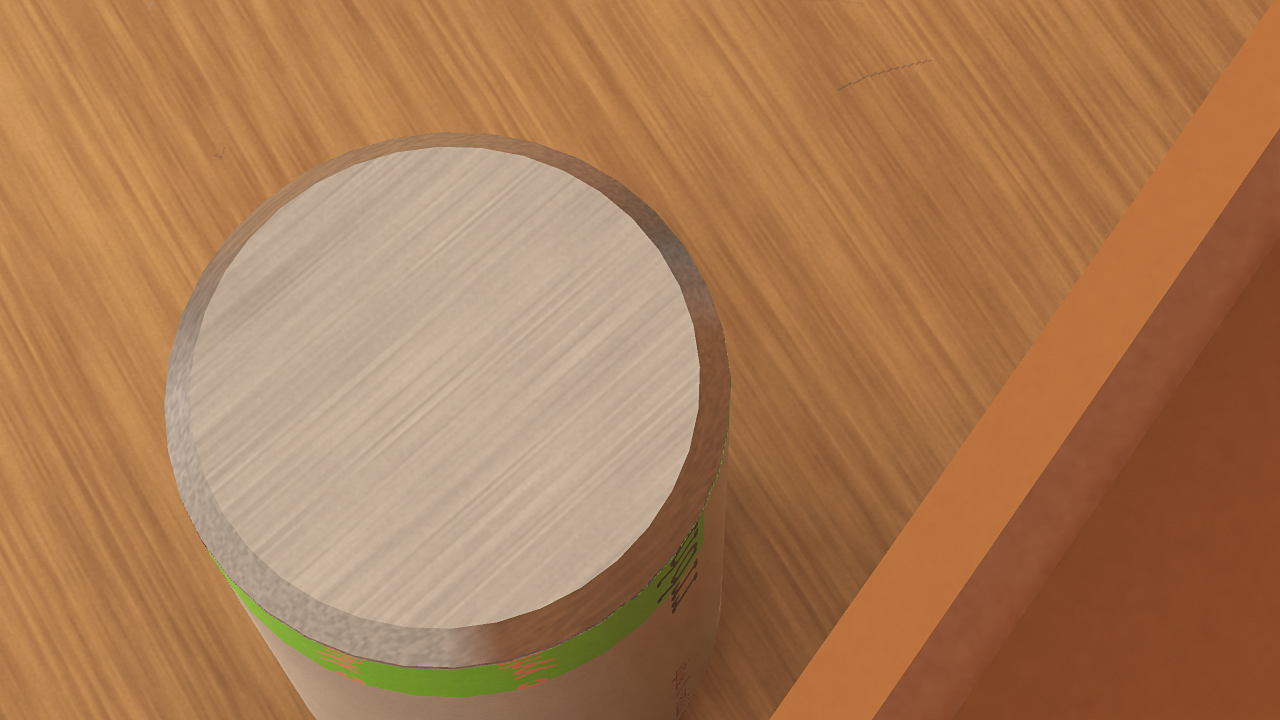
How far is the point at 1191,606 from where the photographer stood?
0.436 metres

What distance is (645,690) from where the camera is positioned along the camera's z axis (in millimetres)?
386

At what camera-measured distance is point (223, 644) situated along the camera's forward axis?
440 millimetres

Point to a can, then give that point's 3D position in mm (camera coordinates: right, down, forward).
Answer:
(461, 436), at (-23, 10, 336)

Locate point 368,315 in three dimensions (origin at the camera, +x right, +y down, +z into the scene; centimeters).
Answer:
(-3.5, -0.6, 34.2)

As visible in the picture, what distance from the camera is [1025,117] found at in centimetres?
47.0

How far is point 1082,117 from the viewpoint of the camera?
47.0 cm

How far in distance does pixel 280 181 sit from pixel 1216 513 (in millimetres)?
173

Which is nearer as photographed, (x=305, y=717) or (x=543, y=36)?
(x=305, y=717)

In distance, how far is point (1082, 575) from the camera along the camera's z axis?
0.439 meters

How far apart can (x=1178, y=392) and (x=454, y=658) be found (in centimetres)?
17.0

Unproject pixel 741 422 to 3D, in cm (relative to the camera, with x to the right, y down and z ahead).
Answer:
(1.7, 1.1, 45.2)

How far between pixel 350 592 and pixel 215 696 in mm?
116

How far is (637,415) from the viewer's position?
1.104 feet

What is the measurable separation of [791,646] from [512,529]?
117mm

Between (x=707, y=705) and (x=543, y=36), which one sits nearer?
(x=707, y=705)

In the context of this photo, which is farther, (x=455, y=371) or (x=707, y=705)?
(x=707, y=705)

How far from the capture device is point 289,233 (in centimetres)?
34.6
